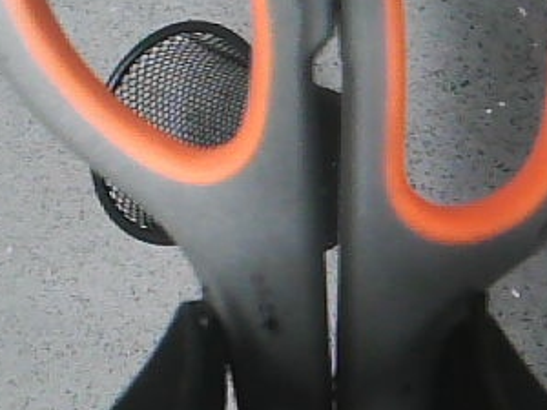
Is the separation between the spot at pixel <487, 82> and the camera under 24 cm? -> no
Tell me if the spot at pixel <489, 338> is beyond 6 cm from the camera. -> yes
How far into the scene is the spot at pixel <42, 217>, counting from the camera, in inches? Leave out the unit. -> 20.4
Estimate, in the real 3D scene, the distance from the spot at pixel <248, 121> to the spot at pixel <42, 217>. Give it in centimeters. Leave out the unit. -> 43.6
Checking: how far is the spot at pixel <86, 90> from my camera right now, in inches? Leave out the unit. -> 4.0
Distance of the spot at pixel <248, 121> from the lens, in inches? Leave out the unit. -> 4.0
